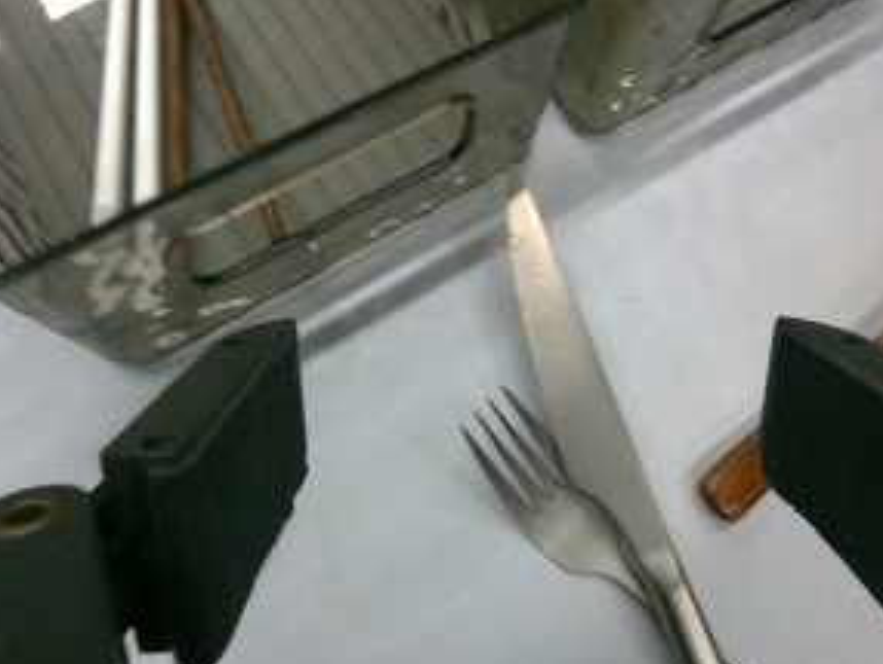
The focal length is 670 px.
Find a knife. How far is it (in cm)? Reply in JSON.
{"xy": [594, 437], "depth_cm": 19.1}
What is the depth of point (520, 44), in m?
0.16
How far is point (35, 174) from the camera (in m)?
0.21
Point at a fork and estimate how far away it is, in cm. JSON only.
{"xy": [566, 520], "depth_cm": 19.4}
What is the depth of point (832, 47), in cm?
25.7
